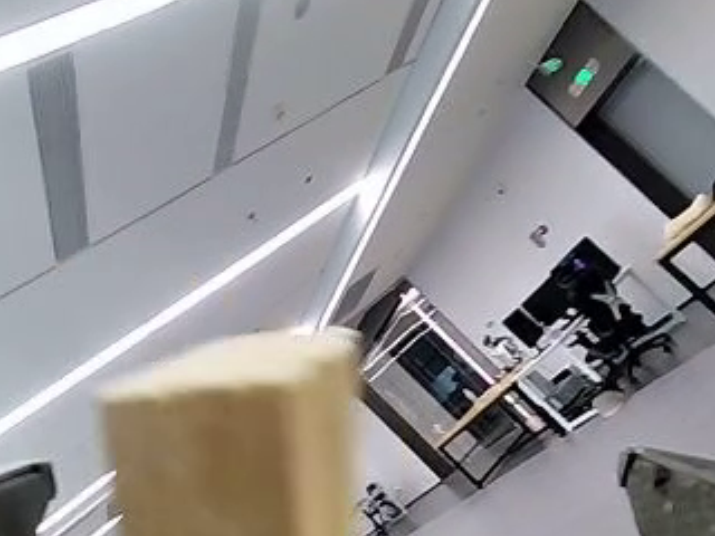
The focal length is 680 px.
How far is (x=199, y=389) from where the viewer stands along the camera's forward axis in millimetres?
88

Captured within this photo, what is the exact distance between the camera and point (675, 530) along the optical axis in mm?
82

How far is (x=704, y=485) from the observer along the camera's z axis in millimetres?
78

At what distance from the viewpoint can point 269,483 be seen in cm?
8.0
